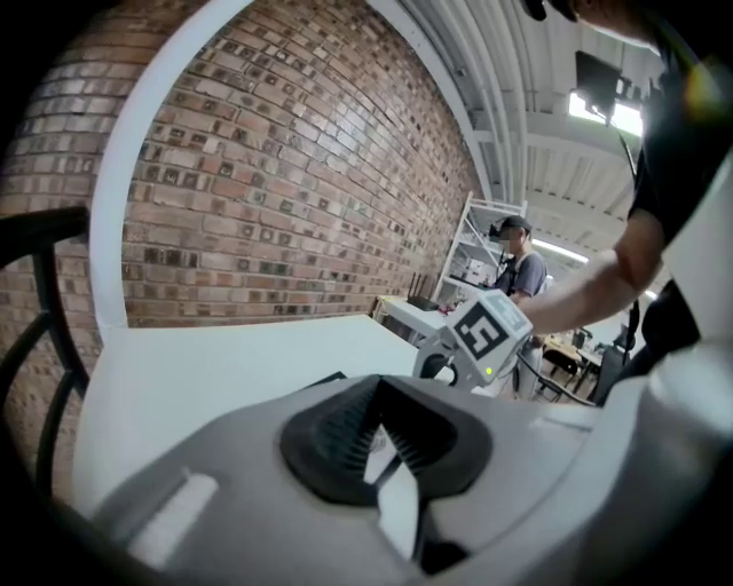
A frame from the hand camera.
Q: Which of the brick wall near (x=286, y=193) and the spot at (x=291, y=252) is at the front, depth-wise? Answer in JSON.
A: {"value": "brick wall near (x=286, y=193)"}
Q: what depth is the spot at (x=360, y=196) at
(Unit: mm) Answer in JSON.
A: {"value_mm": 797}
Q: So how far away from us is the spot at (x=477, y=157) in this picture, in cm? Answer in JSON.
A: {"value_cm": 165.4}
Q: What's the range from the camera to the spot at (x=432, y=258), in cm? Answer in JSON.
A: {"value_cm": 163.9}
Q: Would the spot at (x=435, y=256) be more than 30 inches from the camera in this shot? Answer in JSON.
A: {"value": true}
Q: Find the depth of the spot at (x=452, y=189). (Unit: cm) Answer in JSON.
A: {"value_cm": 149.4}
